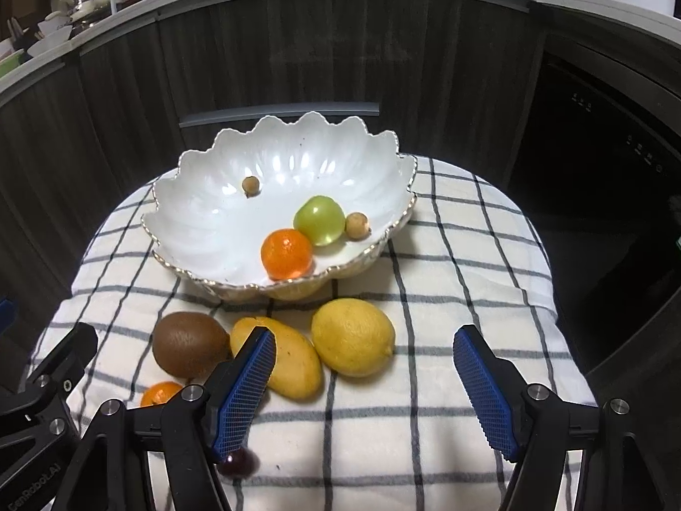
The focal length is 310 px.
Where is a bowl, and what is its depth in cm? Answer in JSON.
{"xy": [207, 231], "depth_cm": 31.8}
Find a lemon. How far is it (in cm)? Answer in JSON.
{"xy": [352, 333], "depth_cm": 19.6}
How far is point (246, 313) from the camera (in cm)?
25.8
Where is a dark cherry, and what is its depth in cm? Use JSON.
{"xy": [240, 463], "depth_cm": 15.3}
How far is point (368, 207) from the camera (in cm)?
34.3
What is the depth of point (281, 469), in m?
0.17
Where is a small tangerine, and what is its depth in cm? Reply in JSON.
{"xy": [285, 249], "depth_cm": 25.5}
